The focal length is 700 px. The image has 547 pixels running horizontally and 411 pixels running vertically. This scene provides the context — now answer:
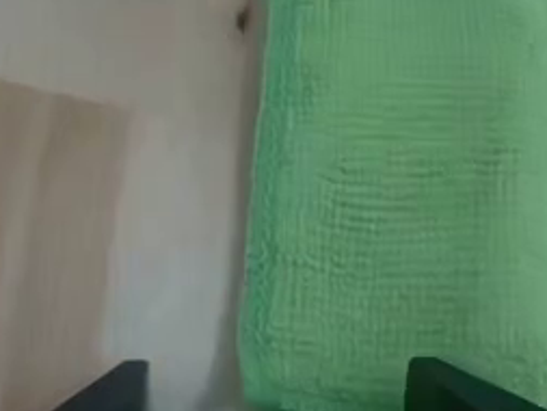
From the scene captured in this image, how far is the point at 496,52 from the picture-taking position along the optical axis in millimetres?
146

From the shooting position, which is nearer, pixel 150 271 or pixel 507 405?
pixel 507 405

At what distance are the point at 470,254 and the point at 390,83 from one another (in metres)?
0.036

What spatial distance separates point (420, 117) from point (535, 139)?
24 millimetres

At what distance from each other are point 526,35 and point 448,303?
60mm

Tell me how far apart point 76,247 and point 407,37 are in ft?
0.253

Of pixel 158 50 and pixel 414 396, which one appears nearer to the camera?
pixel 414 396

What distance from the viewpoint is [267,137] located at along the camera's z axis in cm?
13.0

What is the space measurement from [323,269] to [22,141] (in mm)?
56

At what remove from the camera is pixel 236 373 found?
0.115m

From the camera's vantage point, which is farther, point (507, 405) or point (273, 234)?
point (273, 234)

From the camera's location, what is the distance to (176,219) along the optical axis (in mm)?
122

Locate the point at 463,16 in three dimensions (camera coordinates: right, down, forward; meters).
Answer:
(0.038, -0.037, 0.148)

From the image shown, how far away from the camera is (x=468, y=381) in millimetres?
97

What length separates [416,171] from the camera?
0.134 meters

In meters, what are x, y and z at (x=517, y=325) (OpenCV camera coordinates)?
(0.043, 0.021, 0.126)

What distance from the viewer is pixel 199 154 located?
5.05 inches

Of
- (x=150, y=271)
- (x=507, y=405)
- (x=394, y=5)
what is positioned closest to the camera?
(x=507, y=405)

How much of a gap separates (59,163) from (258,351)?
46 millimetres

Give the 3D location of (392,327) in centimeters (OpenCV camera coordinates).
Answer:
(2.0, 2.1, 12.2)

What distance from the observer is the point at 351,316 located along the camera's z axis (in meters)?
0.120

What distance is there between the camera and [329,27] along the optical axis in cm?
14.1

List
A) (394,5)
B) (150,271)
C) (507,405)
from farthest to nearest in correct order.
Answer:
(394,5) > (150,271) > (507,405)
